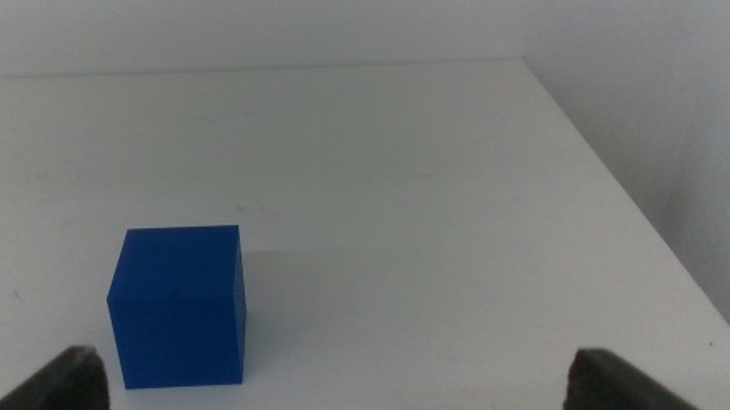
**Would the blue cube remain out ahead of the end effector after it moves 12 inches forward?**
No

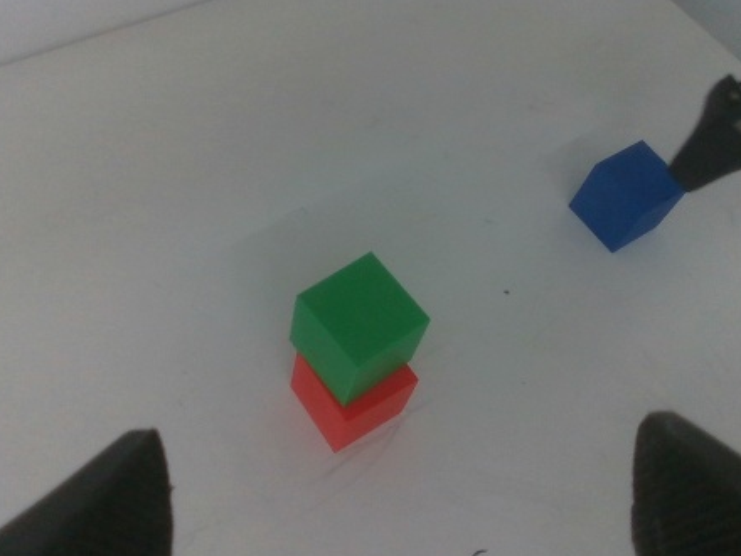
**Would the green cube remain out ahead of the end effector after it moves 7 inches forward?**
Yes

